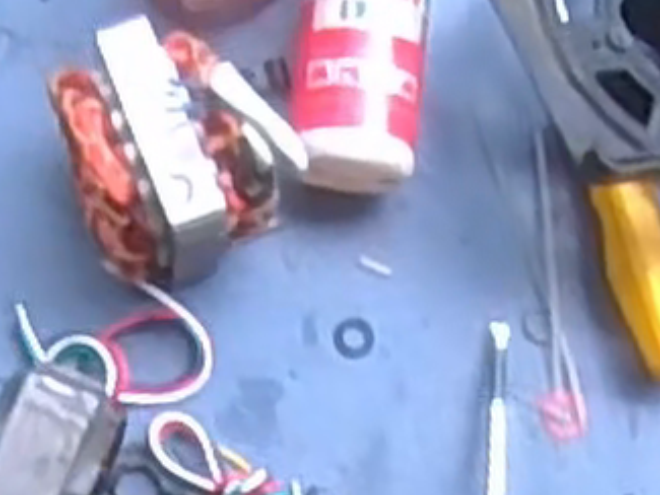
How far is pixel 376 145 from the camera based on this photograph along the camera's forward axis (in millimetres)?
498

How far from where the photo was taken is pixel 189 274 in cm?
50.6

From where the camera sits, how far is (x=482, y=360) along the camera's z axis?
1.692 ft

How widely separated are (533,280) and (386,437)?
7.2 centimetres

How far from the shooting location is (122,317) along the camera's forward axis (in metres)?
0.501

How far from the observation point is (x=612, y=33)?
495 millimetres

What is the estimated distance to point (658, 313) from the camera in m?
0.500

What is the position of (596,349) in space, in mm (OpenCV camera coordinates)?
(86, 33, 519)

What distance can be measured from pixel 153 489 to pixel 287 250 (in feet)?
0.300

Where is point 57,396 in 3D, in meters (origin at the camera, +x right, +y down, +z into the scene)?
(-0.074, 0.041, 0.418)

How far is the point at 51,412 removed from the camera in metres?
0.415

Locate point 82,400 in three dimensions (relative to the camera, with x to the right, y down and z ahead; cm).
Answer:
(-6.8, 4.2, 42.0)

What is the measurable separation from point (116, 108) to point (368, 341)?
12.2 cm

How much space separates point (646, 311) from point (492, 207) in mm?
62

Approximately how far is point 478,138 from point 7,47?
6.52 inches

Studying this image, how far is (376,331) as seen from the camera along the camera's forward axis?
515 millimetres

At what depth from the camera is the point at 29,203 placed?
51.2cm

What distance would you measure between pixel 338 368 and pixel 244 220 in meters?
0.069
